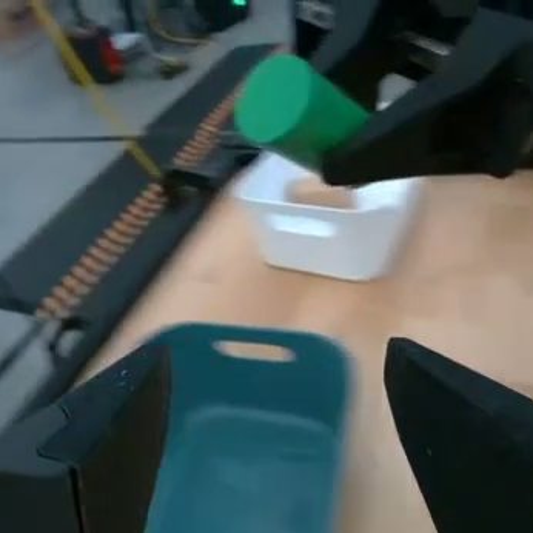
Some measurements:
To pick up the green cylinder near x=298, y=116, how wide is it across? 3.5 cm
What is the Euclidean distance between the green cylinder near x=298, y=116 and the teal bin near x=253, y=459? 24.7 cm
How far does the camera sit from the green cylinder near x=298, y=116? 15.2 cm
